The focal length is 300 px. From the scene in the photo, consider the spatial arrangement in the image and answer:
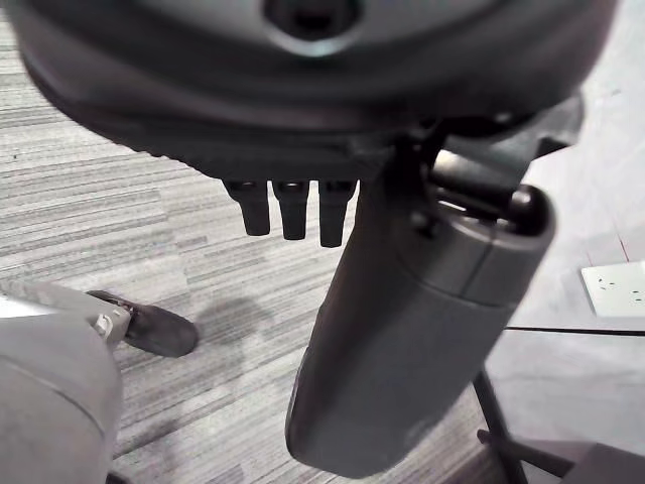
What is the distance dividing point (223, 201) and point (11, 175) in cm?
33.0

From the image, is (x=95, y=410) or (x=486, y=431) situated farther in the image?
(x=486, y=431)

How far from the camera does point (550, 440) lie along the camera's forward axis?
629 millimetres

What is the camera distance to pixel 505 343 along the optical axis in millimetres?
663

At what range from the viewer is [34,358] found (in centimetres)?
16.5

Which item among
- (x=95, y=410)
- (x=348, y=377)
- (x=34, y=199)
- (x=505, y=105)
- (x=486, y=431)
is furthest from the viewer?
(x=486, y=431)

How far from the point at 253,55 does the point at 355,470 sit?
0.318 feet

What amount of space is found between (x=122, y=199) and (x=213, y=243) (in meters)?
0.170

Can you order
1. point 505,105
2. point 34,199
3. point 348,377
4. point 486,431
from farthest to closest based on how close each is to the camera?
point 486,431 → point 34,199 → point 348,377 → point 505,105

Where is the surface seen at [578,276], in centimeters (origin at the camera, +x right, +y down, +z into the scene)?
(42.3, 4.0, 50.1)

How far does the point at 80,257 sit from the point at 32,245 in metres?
0.068

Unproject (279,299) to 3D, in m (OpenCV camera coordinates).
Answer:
(-0.087, 0.094, 0.601)

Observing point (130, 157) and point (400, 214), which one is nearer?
point (400, 214)

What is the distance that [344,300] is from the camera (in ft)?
0.222

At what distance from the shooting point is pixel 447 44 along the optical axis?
0.040 metres

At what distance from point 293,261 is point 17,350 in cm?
47.6

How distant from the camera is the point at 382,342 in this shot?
6.1cm

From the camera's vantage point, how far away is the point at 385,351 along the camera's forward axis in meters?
0.061

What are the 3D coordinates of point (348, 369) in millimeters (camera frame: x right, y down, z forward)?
(6, 26, 68)

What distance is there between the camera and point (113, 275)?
1.686ft

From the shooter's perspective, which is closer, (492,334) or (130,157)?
(492,334)

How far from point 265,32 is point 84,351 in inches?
9.63

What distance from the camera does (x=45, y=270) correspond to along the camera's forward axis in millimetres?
483
